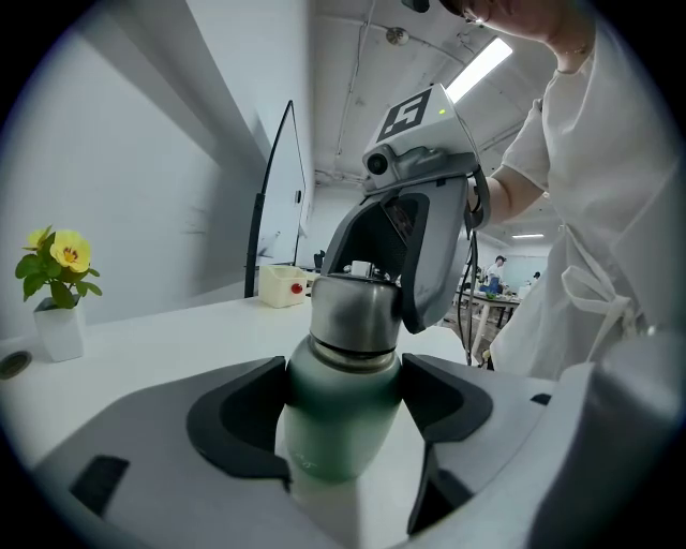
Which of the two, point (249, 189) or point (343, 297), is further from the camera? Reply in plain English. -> That would be point (249, 189).
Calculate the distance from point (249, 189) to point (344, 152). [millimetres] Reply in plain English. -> Estimated: 3182 mm.
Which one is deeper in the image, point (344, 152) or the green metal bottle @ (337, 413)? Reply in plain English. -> Point (344, 152) lies farther out.
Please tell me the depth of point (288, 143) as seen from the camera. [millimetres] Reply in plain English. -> Around 790 mm.
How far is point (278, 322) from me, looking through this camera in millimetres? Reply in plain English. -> Close to 334 mm.
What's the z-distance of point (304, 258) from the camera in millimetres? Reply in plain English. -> Maybe 4908 mm.
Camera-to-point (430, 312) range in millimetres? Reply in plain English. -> Depth: 62 mm.
